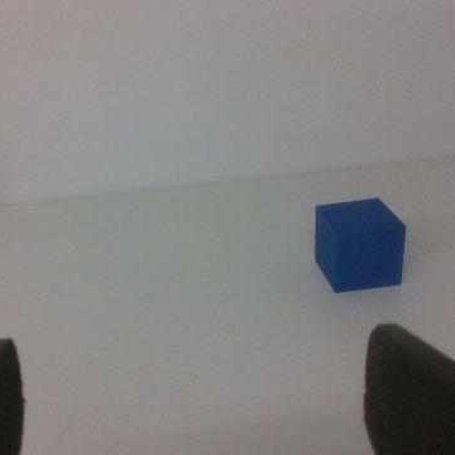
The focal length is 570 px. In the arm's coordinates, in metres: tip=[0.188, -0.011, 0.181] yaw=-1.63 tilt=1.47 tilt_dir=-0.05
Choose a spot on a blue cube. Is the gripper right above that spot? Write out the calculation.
Blue cube: pixel (360, 229)
Going straight down, the gripper lands: below the picture
Offset right in the picture ~ 0.119 m
Offset up in the picture ~ 0.282 m
Picture right, in the arm's axes = (cos(yaw), sin(yaw)) = (cos(-1.63), sin(-1.63)) = (-0.059, -0.998)
Picture up, in the arm's axes = (-sin(yaw), cos(yaw)) = (0.998, -0.059)
Move = offset right * picture right + offset up * picture up = 0.119 * (-0.059, -0.998) + 0.282 * (0.998, -0.059) = (0.274, -0.135) m
New position = tip + move = (0.188, -0.011) + (0.274, -0.135) = (0.462, -0.146) m
Length of the move = sqrt(0.274**2 + (-0.135)**2) = 0.305 m
Lined up (within 0.02 m)? 0.305 >= 0.02, so no
